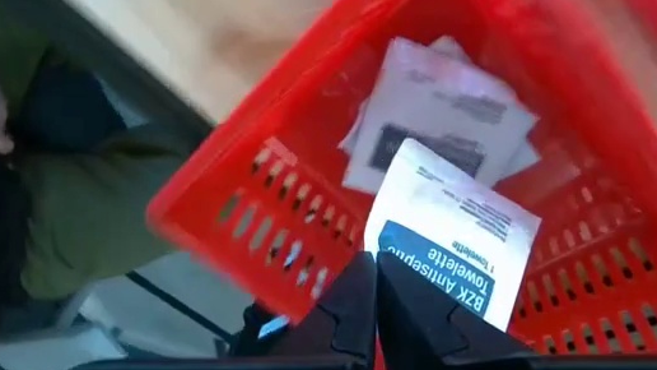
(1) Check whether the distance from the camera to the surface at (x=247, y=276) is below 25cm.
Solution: yes
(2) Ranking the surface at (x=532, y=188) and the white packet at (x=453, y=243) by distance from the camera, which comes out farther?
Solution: the surface at (x=532, y=188)
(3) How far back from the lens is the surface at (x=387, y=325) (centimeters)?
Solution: about 8cm
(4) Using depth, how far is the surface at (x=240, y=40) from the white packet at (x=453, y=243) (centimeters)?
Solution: about 9cm
